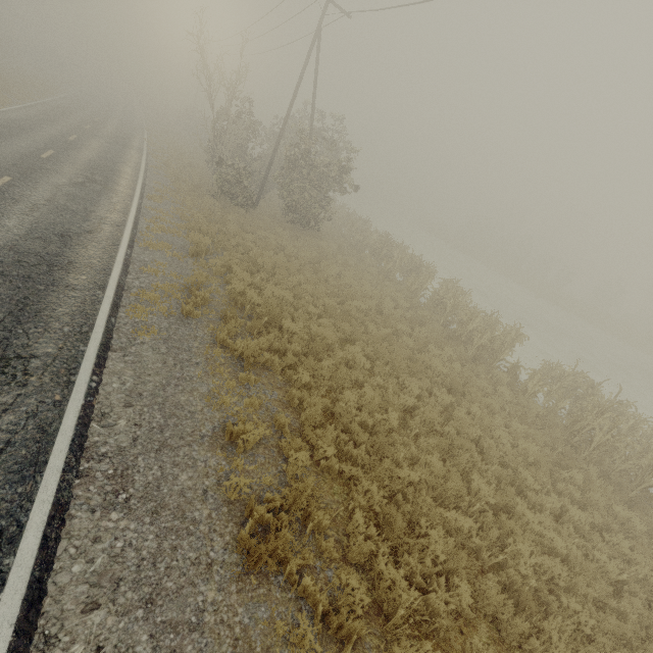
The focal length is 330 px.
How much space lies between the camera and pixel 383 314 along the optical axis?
13.6 meters

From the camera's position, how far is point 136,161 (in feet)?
66.4

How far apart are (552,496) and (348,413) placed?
523 centimetres

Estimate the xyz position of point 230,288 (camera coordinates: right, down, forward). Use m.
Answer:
(-2.93, -1.16, 9.92)

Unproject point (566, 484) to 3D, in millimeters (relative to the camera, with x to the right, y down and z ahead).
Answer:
(6129, 4021, 8328)

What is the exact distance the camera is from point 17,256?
7570mm

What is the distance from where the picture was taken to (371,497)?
5695mm

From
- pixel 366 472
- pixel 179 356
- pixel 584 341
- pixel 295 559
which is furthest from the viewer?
pixel 584 341

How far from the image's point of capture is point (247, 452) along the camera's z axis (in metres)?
5.71

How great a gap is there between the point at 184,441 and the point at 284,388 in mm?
2702

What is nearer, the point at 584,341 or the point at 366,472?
the point at 366,472

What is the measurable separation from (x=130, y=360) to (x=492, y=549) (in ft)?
25.3

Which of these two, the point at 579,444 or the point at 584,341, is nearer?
the point at 579,444

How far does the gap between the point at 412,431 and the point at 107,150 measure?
2329cm

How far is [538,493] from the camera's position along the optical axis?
25.7 feet

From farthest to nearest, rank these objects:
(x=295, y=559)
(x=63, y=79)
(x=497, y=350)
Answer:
(x=63, y=79) → (x=497, y=350) → (x=295, y=559)

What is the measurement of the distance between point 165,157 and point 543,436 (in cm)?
3022

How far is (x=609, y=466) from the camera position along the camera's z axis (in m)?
9.59

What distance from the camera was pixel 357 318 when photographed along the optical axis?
502 inches

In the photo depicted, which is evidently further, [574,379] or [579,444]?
[574,379]

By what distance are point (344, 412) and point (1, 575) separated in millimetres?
5374
